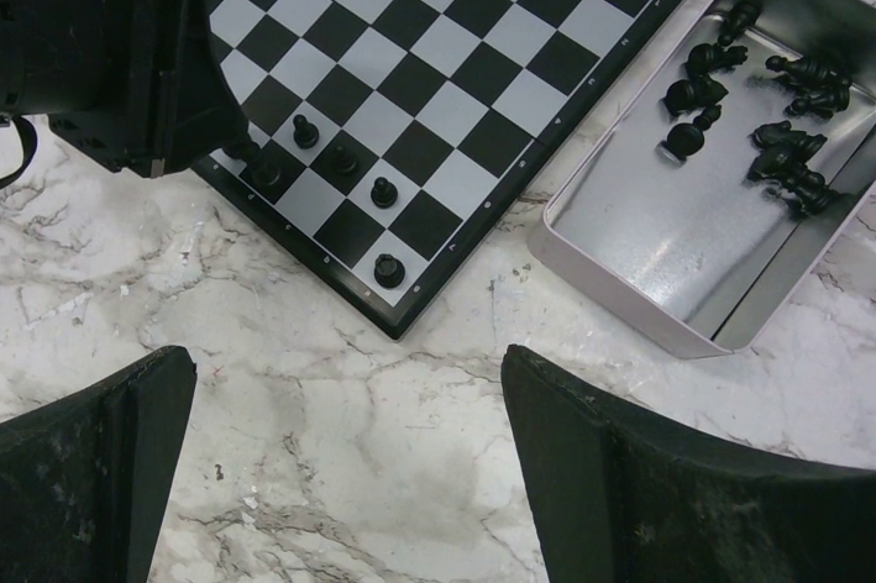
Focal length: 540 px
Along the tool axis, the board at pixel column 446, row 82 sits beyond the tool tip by 22.4 centimeters.
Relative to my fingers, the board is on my right.
